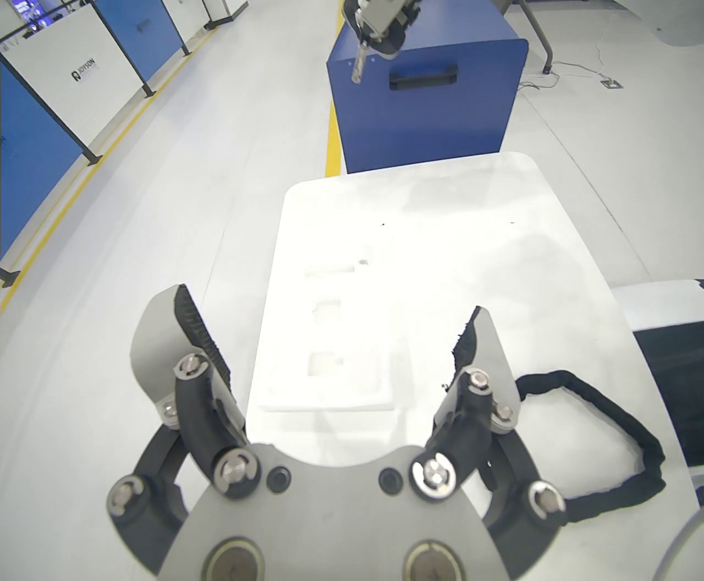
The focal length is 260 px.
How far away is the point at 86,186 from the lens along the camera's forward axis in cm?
231.5

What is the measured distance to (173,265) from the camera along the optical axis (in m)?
1.52

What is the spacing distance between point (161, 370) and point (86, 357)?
1.78m

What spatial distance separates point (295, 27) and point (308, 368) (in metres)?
4.91

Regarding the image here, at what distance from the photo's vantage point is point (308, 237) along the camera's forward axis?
0.59 meters

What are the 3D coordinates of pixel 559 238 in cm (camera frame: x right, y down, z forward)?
(41.2, -10.5, 46.8)

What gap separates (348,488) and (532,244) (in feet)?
1.86

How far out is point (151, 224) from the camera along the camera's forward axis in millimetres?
1773

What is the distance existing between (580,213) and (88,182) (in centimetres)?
377.1

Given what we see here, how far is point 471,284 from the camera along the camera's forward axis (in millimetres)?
456

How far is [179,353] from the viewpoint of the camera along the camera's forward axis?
0.297 feet

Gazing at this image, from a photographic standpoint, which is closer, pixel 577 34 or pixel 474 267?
pixel 474 267

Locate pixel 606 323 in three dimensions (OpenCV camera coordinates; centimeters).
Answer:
(41.1, 4.2, 37.7)

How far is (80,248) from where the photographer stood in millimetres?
1820

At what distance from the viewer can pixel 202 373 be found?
83mm

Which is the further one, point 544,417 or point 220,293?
point 220,293

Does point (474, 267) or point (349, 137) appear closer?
point (474, 267)
